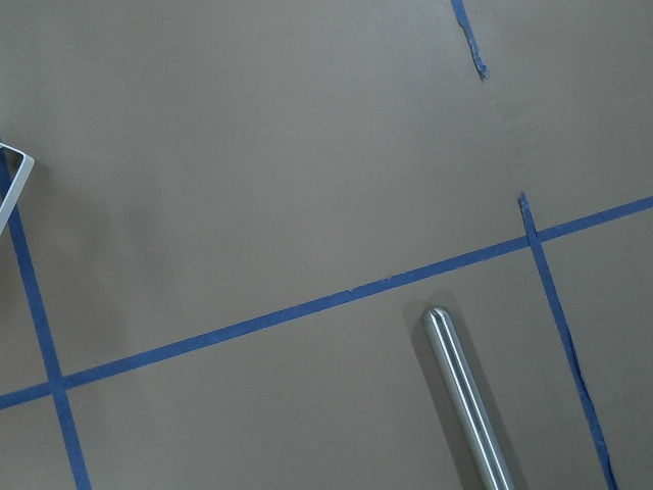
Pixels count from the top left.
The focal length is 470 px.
Where along the depth axis is the spot at pixel (x=345, y=372), counting from the camera? Answer in mm. Reply in plain English. The depth of the spot at pixel (x=345, y=372) is 382 mm.
Next: the spot at pixel (x=82, y=391) or the spot at pixel (x=488, y=61), which is closer to the camera? Reply in plain English. From the camera's viewpoint, the closer of the spot at pixel (x=82, y=391) and the spot at pixel (x=488, y=61) is the spot at pixel (x=82, y=391).
Along the viewing direction, how far away is the spot at pixel (x=137, y=304)? Answer in mm. Reply in plain English. The range from the camera to the spot at pixel (x=137, y=304) is 369 mm.
Distance of the spot at pixel (x=346, y=294) from the lens? Answer in mm. Reply in plain English. The spot at pixel (x=346, y=294) appears at a camera distance of 388 mm.
Guess how far the spot at pixel (x=153, y=289) is from the lens. Answer in mm. Reply in plain English. The distance between the lens and the spot at pixel (x=153, y=289) is 371 mm.
